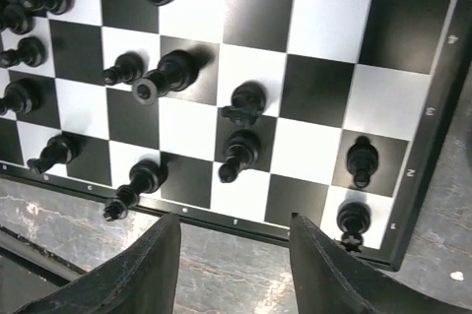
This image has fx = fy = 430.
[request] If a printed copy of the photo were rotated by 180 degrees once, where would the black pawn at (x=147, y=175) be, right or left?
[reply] Right.
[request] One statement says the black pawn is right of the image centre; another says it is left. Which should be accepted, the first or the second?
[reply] The second.
